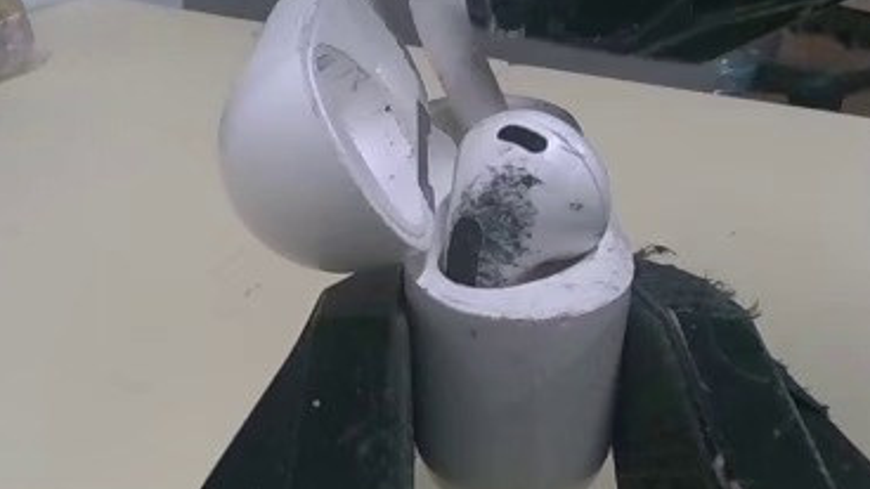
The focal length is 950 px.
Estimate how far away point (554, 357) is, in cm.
7.6
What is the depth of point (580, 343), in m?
0.076
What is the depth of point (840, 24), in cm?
13.3
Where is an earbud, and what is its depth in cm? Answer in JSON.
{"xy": [530, 201], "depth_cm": 7.8}
